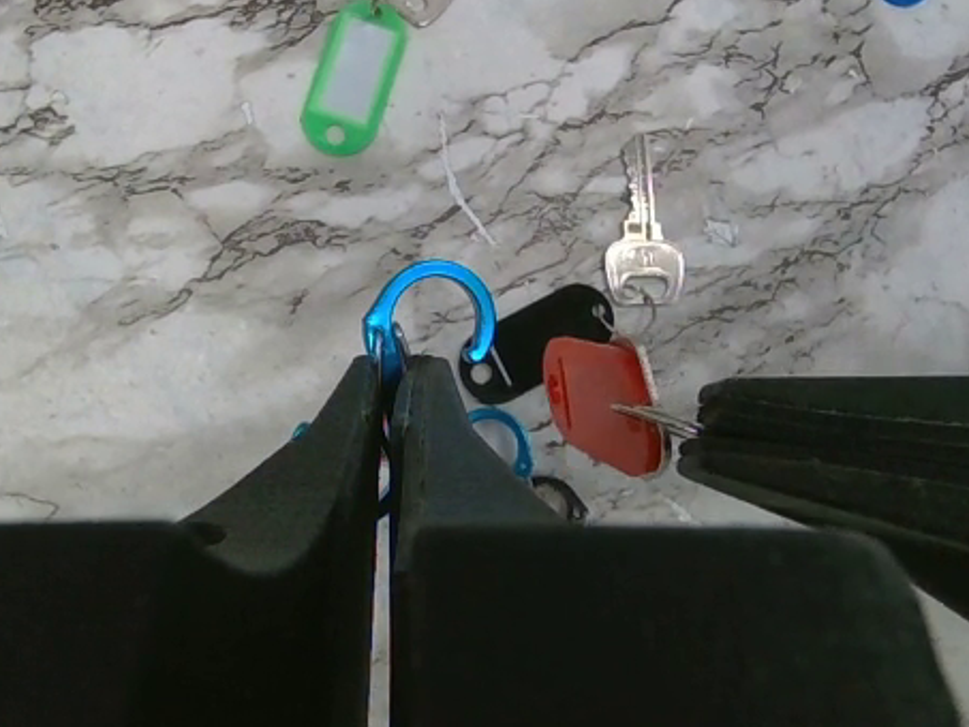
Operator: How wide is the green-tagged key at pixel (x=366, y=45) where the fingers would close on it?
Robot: A gripper closing on the green-tagged key at pixel (x=366, y=45) needs an opening of about 2 cm.
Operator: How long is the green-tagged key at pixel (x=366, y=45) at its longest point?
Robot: Lengthwise, the green-tagged key at pixel (x=366, y=45) comes in at around 5 cm.
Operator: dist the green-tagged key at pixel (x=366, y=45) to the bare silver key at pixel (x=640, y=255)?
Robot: The green-tagged key at pixel (x=366, y=45) and the bare silver key at pixel (x=640, y=255) are 10 cm apart.
